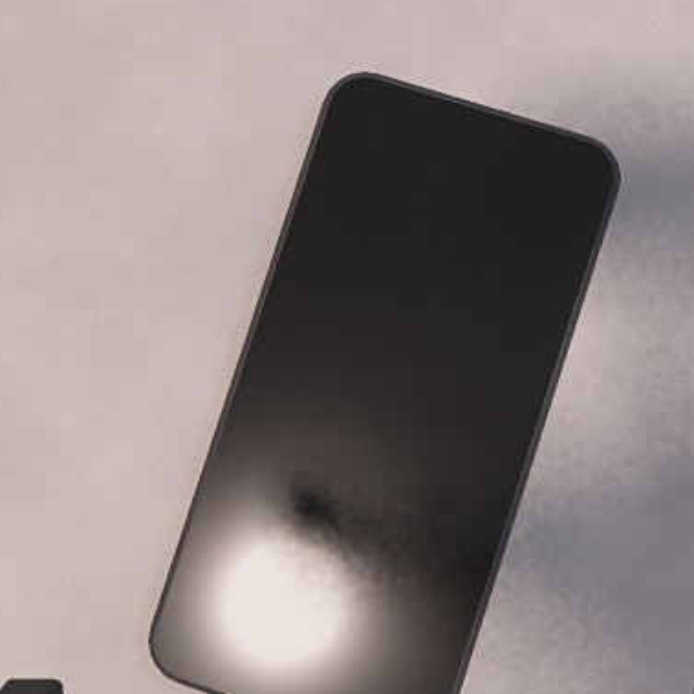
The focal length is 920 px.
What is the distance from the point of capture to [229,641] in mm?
212

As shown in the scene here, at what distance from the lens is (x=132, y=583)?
0.734 ft

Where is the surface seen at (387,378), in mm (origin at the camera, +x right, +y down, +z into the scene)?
(9, 7, 214)

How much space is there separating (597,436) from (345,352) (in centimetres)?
6.4

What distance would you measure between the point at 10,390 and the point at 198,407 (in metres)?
0.048

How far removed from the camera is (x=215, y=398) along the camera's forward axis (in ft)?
0.741

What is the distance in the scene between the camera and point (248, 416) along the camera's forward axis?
217mm

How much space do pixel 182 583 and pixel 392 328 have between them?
0.254 ft

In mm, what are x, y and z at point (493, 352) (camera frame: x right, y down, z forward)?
(34, 1, 213)

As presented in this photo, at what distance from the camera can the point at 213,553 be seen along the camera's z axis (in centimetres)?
21.4

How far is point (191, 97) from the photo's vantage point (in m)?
0.233

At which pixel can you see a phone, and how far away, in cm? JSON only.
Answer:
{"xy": [385, 414], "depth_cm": 21.4}

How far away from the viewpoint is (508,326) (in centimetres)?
21.3

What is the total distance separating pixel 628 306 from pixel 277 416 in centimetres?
8.8

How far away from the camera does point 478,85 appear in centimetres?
22.7
